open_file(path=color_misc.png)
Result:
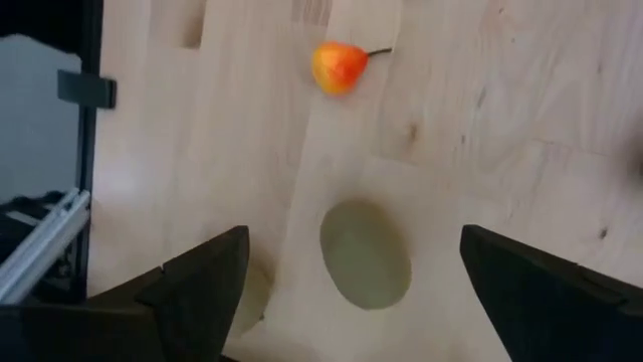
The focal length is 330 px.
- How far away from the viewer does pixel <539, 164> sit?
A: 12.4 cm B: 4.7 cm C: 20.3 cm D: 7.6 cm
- C
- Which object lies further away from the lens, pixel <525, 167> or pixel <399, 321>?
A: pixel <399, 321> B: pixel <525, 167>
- A
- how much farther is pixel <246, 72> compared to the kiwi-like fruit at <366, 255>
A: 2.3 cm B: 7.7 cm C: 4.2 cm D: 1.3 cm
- C
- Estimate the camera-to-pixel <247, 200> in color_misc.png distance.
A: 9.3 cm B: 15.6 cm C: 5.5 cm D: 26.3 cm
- D
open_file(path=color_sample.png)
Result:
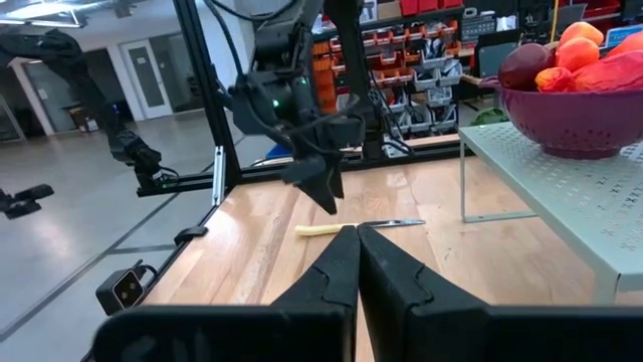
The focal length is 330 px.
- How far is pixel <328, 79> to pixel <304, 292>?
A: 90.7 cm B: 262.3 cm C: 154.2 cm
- B
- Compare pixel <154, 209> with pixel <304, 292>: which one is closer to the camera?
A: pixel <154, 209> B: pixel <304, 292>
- B
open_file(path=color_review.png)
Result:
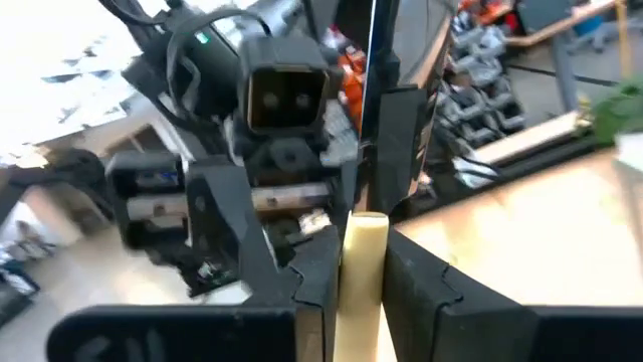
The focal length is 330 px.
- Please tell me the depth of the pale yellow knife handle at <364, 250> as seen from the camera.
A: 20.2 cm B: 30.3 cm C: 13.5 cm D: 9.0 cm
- D
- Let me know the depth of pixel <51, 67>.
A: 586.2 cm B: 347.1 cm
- B
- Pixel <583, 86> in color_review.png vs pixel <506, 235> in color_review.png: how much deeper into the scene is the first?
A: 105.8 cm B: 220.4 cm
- B
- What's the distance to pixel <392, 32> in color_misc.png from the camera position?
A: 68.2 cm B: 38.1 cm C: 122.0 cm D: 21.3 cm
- D
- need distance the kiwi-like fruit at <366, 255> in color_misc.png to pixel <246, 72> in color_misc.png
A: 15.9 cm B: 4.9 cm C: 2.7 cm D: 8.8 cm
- A
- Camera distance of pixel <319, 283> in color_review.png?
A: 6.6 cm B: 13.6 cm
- A
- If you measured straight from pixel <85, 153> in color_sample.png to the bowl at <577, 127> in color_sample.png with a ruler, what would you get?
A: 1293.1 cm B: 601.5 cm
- B
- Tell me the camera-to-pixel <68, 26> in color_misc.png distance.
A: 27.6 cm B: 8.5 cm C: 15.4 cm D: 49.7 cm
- A
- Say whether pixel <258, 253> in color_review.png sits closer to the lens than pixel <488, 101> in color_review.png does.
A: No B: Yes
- B
